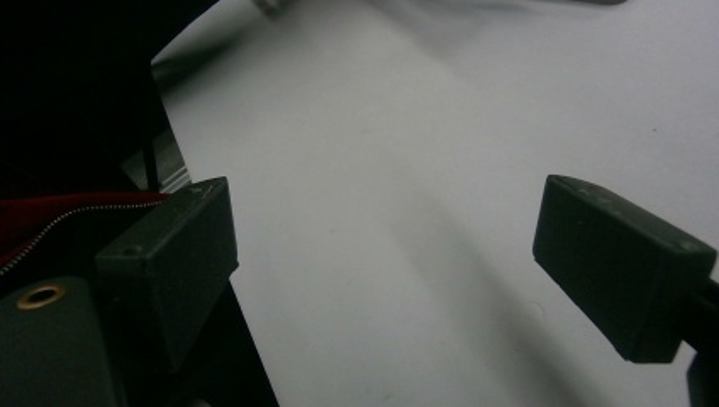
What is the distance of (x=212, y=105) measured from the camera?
0.275 meters

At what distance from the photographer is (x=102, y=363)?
4.8 cm

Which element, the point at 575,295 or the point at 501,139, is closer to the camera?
the point at 575,295

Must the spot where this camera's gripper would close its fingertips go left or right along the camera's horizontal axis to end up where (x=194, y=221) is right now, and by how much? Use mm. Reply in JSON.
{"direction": "left", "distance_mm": 44}

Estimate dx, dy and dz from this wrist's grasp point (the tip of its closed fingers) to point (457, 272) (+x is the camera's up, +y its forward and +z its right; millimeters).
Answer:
(-18, 33, 30)

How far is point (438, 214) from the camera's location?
161mm

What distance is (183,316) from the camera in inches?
2.82

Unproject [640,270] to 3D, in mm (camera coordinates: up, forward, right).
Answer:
(-12, 67, 52)

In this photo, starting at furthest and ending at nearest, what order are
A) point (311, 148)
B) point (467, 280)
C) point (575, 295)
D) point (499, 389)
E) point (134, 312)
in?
point (311, 148), point (467, 280), point (499, 389), point (575, 295), point (134, 312)

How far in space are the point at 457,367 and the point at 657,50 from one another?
163 mm

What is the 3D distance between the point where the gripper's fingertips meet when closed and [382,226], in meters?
0.056

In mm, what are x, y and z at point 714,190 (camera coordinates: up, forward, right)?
(5, 126, 123)

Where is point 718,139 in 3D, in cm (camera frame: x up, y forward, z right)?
(2.4, 13.4, 13.2)

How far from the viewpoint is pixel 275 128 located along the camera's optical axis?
234mm

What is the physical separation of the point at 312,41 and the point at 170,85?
0.140m

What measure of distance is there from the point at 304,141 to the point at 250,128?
5.0cm

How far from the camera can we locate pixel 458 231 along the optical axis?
0.505 ft

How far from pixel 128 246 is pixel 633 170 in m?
0.166

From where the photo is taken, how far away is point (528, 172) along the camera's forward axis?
0.510 ft

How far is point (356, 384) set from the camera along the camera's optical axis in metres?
0.137

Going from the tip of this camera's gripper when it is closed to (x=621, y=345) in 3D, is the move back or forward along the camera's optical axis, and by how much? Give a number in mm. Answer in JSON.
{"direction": "back", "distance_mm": 40}

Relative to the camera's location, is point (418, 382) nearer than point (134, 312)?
No

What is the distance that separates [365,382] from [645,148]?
140mm

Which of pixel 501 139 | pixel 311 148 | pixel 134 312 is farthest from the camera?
pixel 311 148

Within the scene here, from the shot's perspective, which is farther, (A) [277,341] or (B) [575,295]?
(A) [277,341]

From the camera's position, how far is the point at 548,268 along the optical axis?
96mm

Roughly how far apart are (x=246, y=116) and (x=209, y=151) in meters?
0.035
